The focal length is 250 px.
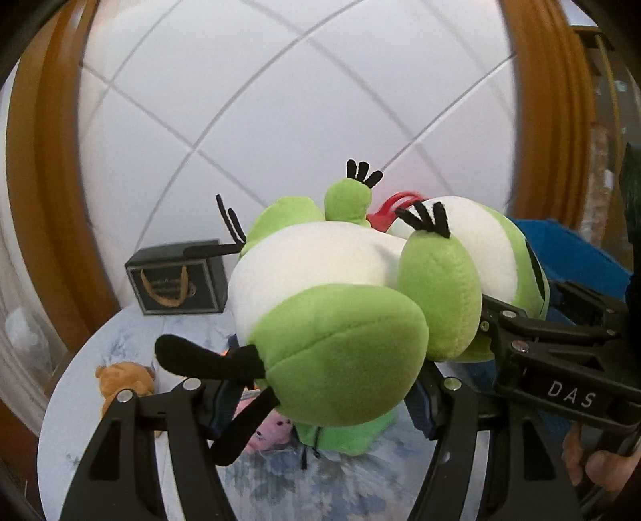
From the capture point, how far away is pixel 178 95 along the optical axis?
0.437m

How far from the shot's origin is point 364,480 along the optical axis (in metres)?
0.263

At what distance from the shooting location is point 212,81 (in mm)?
437

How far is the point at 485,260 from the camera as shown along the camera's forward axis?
10.4 centimetres

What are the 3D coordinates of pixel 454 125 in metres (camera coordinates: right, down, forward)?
(0.395, -0.426, 0.551)

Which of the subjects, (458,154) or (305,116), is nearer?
(305,116)

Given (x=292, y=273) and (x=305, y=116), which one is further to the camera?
(x=305, y=116)

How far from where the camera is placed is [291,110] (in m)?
0.509

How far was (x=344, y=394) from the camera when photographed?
2.87 inches

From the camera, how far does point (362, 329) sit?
6.6 cm

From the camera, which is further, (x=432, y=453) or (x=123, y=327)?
(x=123, y=327)

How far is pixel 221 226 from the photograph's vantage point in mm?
629

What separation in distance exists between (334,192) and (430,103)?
24.79 inches

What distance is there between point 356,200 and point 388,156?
53.4cm

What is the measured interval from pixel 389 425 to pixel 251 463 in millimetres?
236

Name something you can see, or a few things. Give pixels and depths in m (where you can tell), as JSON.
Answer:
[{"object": "brown plush bear", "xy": [124, 381], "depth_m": 0.295}, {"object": "pink toy", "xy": [273, 429], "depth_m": 0.281}, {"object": "gold handle", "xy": [185, 287], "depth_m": 0.562}, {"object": "floral tablecloth", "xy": [69, 431]}]

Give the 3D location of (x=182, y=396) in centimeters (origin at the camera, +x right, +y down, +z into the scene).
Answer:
(-4.5, 4.1, 6.4)

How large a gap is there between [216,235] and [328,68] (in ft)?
1.767
